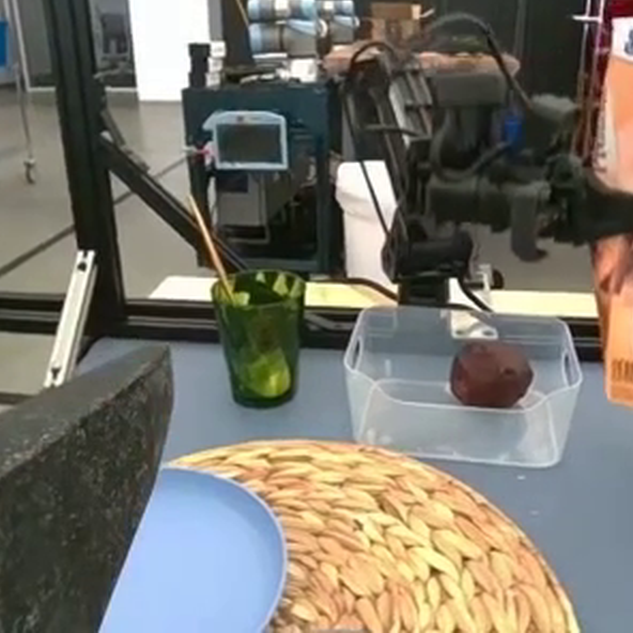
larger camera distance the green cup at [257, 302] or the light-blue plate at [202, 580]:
green cup
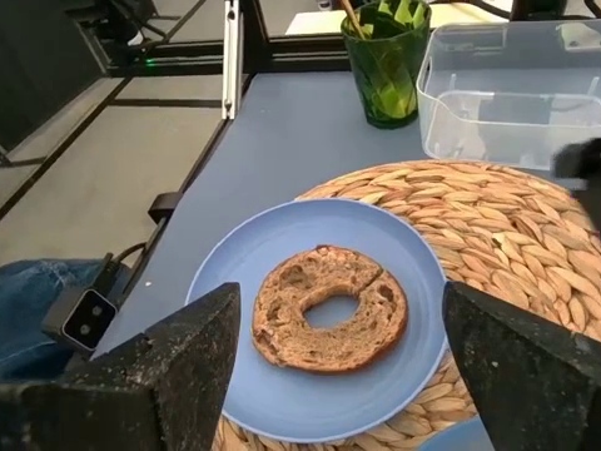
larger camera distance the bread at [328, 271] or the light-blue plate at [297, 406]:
bread
